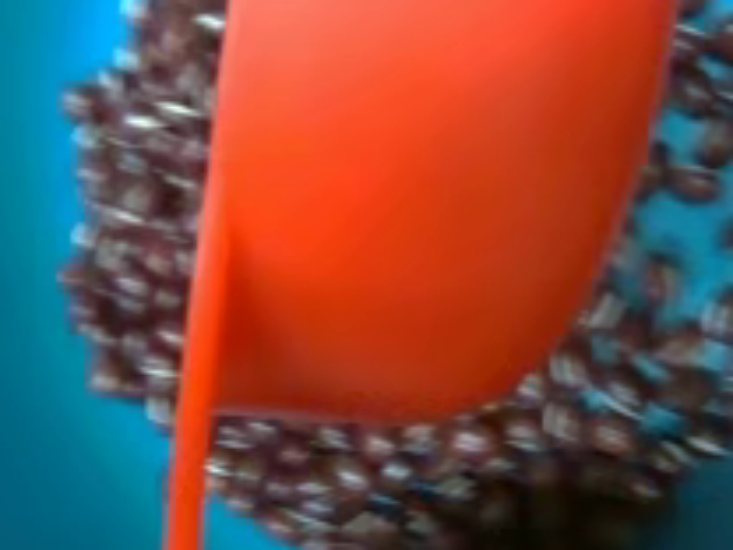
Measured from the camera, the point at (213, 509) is 18 cm away.
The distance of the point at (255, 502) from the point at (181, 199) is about 5 cm.
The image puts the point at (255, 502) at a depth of 18 cm.
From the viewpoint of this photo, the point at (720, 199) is 16 cm away.
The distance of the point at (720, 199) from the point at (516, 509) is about 5 cm.
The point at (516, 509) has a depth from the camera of 17 cm.
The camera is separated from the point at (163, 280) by 17 cm.
